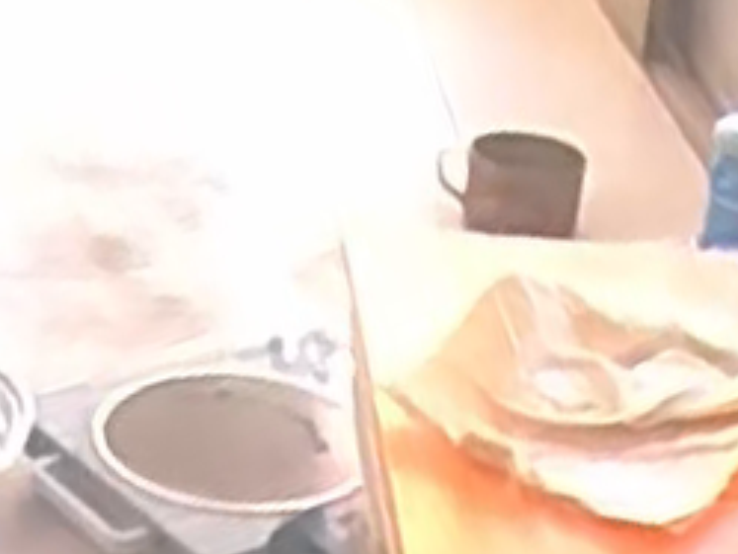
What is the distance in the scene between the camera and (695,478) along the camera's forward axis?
0.660 m

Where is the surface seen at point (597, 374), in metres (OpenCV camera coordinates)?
(0.078, 0.034, 0.686)

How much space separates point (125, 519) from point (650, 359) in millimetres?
965

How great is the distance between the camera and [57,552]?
159.4 cm

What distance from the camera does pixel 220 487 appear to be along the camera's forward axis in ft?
5.327

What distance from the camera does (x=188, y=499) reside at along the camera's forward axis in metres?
1.547

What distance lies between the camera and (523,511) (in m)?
0.636

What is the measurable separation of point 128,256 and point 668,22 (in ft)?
2.941

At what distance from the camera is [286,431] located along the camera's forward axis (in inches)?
64.37

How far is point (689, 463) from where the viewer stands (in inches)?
26.10

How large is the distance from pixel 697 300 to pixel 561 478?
0.135 metres

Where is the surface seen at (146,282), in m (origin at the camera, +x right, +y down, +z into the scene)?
(-0.221, 0.006, 2.006)

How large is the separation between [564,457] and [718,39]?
1888mm

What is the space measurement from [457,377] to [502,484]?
2.14 inches

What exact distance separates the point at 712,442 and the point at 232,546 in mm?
894

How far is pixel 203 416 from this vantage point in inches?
65.36

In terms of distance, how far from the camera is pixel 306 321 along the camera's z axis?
1979mm

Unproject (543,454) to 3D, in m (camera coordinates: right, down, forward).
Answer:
(0.058, 0.058, 0.660)
